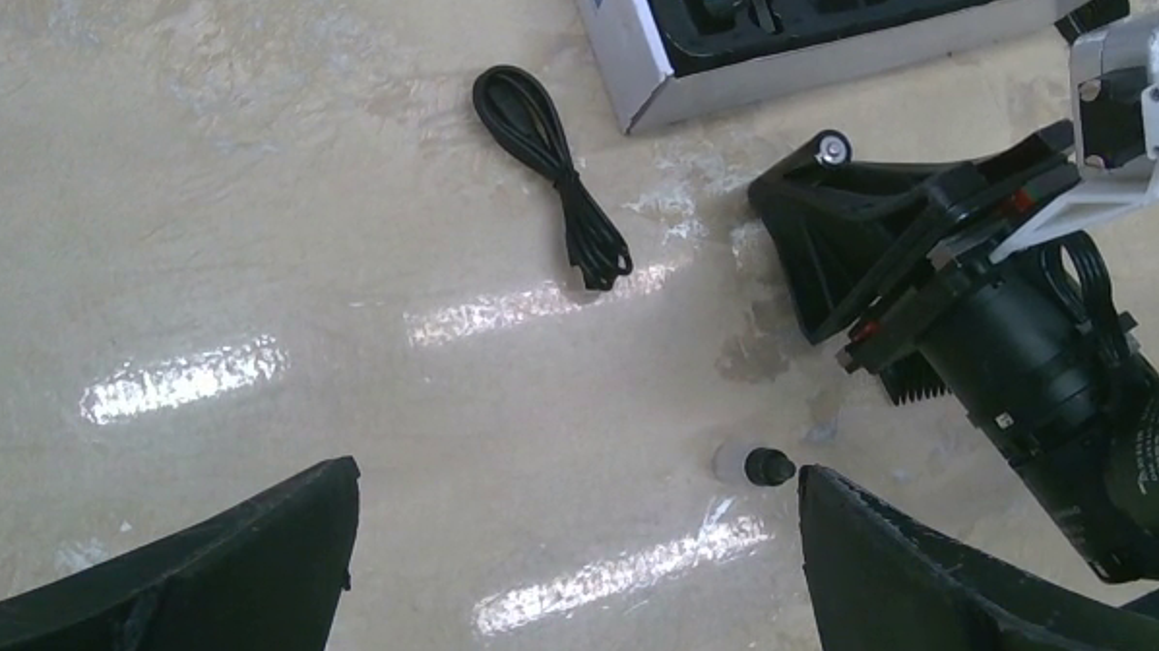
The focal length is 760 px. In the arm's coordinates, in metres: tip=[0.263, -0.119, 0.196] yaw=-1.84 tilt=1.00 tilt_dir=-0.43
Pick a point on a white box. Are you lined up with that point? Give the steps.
White box: at (650, 97)
Going straight down, the gripper lands at: (488, 463)
Offset right in the image: about 0.060 m
Offset up in the image: about 0.152 m
Image right, in the arm's axes = (cos(yaw), sin(yaw)) = (cos(-1.84), sin(-1.84)) = (-0.266, -0.964)
Image up, in the arm's axes = (-sin(yaw), cos(yaw)) = (0.964, -0.266)
Move = offset right * image right + offset up * image up = 0.060 * (-0.266, -0.964) + 0.152 * (0.964, -0.266) = (0.131, -0.098) m
Target = tip + move = (0.263, -0.119) + (0.131, -0.098) = (0.394, -0.217) m
Length of the move = sqrt(0.131^2 + (-0.098)^2) = 0.164 m
Lined up (within 0.02 m)? 0.164 >= 0.02, so no
